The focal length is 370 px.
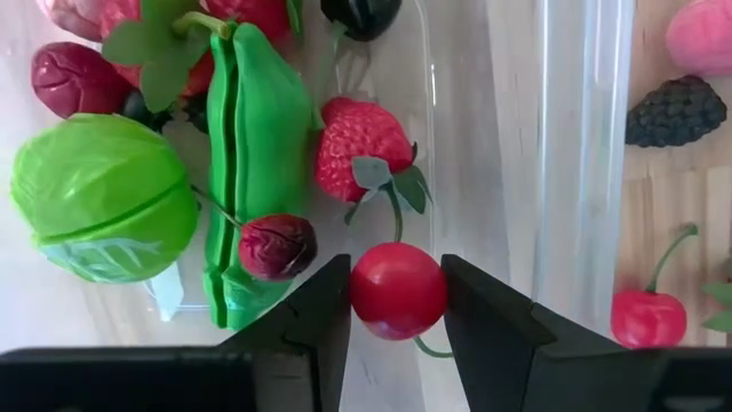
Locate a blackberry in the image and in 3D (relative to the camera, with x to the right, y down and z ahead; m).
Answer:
(675, 111), at (0.103, -0.033, 0.123)

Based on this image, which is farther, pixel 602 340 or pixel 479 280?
pixel 479 280

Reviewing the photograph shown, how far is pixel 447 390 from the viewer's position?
0.157 metres

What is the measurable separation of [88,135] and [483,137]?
4.88 inches

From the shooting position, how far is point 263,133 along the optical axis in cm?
10.3

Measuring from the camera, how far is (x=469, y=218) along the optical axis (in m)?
0.140

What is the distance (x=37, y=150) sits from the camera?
9.9 centimetres

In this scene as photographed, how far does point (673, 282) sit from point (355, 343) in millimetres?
131

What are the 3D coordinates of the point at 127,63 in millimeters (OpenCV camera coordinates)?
(-63, -38, 96)

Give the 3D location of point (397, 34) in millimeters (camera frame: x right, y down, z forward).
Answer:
(10, -60, 127)

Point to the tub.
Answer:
(578,137)

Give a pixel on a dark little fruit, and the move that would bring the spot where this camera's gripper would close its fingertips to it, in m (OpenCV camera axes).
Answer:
(276, 246), offset (-0.037, -0.008, -0.003)

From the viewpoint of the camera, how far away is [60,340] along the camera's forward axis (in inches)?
5.81

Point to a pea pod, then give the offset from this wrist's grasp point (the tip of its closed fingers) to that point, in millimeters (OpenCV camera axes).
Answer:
(254, 149), offset (-42, -36, -6)

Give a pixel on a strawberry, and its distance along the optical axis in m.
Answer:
[360,147], 0.109 m

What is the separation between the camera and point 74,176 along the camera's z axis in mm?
98

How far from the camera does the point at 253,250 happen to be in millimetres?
106

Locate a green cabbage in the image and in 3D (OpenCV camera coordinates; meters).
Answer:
[103, 195], at (-0.071, -0.004, 0.098)

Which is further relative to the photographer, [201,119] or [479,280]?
[201,119]

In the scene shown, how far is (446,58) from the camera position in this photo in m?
0.128

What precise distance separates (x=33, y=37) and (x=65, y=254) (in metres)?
0.079

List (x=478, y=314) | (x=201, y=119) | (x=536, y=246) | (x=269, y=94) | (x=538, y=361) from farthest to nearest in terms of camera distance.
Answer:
1. (x=536, y=246)
2. (x=201, y=119)
3. (x=269, y=94)
4. (x=478, y=314)
5. (x=538, y=361)
